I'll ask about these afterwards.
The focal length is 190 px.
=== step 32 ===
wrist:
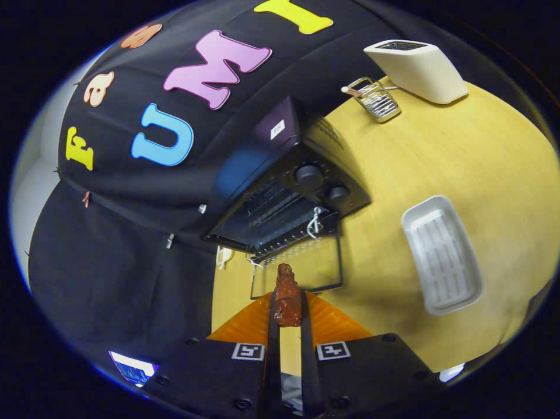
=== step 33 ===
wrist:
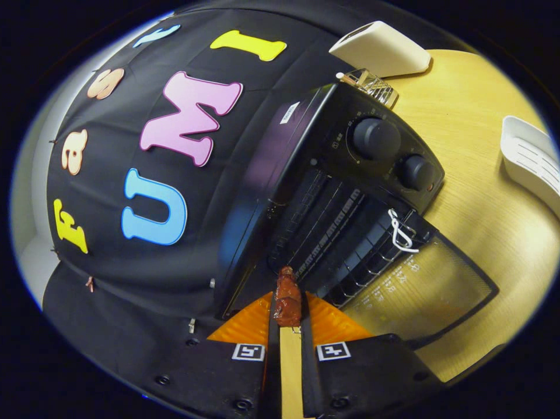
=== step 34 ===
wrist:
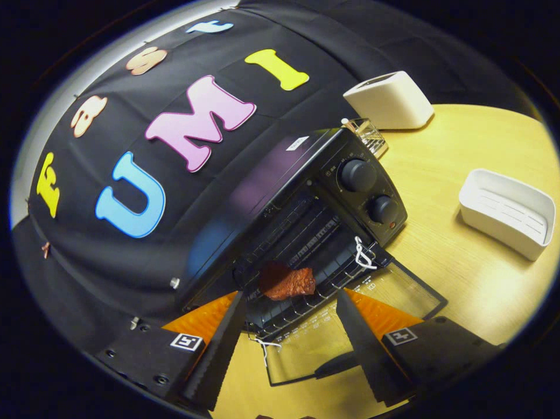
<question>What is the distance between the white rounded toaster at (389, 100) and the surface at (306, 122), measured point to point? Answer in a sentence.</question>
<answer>It comes to 15.0 inches.</answer>
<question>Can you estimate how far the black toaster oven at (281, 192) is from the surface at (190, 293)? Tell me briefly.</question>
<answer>Best guess: 6.9 inches.</answer>
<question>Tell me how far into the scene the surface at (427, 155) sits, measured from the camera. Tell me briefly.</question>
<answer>Roughly 11.6 inches from the viewpoint.</answer>
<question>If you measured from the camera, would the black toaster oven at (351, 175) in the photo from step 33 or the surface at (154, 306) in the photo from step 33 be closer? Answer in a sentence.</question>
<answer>I'd say the black toaster oven at (351, 175) in the photo from step 33.</answer>
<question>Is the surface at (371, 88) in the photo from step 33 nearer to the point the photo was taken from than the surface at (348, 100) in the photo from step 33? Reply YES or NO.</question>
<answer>NO.</answer>
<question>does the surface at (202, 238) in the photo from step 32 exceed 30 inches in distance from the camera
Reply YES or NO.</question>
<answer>NO.</answer>
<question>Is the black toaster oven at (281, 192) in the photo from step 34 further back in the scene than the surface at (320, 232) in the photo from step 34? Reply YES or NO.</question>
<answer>NO.</answer>
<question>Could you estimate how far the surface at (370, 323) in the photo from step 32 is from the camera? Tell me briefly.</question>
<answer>Somewhere near 8.3 inches.</answer>
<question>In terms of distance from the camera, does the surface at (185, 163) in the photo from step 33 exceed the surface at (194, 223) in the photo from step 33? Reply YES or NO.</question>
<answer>NO.</answer>
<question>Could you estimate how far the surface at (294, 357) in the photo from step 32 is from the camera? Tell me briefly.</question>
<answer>Estimated at 9.7 inches.</answer>
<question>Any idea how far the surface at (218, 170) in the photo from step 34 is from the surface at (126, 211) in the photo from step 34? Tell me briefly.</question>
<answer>~16.9 inches</answer>
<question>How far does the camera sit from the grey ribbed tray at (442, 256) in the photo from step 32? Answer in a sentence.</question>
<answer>The grey ribbed tray at (442, 256) in the photo from step 32 sits about 6.8 inches away.</answer>
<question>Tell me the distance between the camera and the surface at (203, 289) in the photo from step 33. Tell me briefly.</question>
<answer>About 31.5 inches from the camera.</answer>
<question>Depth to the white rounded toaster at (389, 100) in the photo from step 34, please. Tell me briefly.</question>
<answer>About 12.5 inches from the camera.</answer>
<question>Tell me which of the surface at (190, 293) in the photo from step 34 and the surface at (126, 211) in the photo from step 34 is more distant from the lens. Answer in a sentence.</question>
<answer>I think the surface at (126, 211) in the photo from step 34.</answer>
